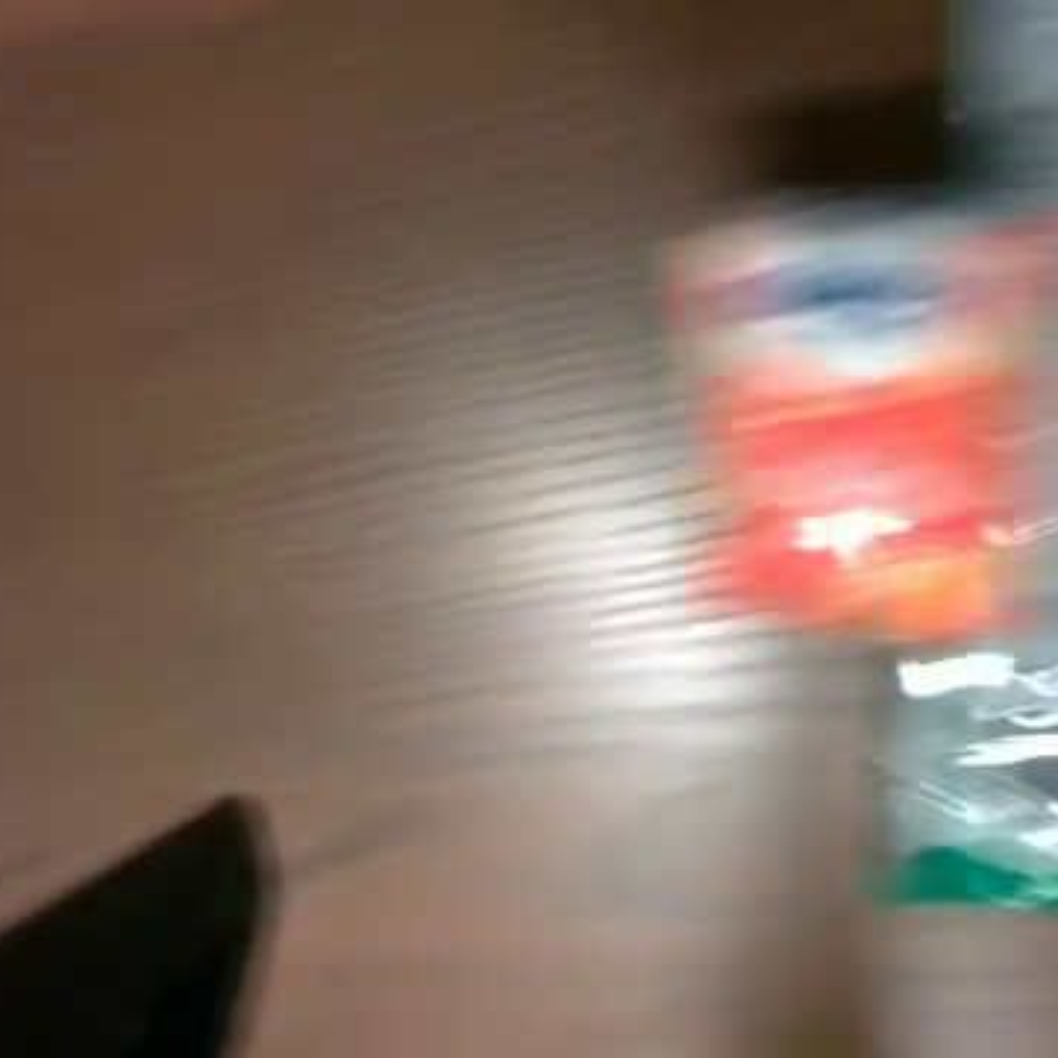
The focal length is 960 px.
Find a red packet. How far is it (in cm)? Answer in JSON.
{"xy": [856, 324], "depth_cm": 14.7}
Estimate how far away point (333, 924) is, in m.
0.275
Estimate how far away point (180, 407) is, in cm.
20.6
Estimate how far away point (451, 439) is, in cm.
20.2
